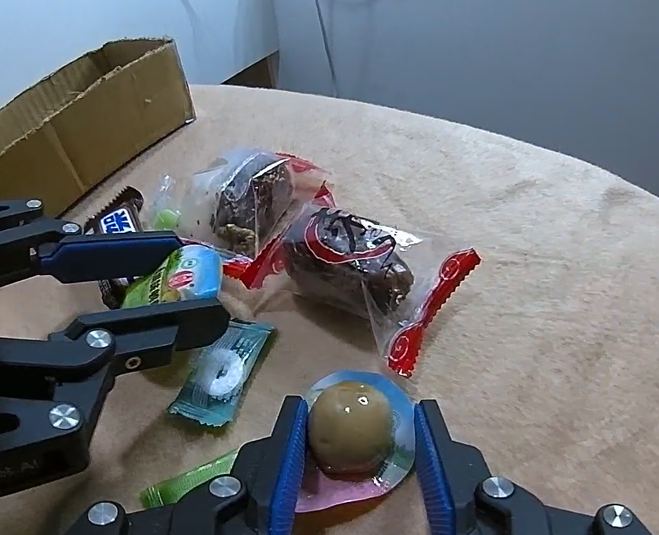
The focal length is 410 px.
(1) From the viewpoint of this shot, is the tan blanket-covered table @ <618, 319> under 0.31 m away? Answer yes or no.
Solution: Yes
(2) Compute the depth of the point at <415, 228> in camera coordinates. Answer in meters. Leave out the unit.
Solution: 0.180
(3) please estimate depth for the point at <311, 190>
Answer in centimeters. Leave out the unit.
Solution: 19.3
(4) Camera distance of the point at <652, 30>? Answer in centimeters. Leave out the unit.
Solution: 34.1
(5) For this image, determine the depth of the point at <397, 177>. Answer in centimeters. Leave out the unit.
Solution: 20.5
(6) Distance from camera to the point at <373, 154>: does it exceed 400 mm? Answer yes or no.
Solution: No
